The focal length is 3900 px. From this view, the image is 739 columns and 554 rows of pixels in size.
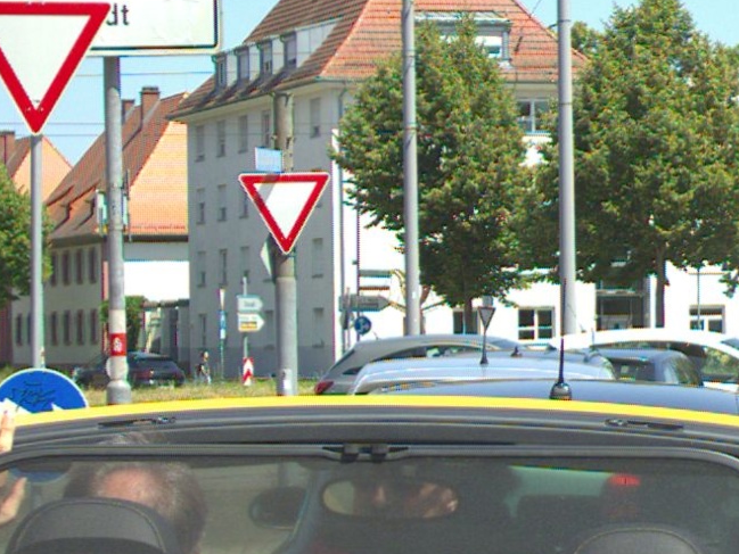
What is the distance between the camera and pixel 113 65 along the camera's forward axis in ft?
70.3

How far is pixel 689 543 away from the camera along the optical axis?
15.1 ft

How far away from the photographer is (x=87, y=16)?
2143 centimetres

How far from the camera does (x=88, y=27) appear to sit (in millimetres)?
21423

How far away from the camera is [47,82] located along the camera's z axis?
21518 millimetres

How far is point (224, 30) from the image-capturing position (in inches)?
1012
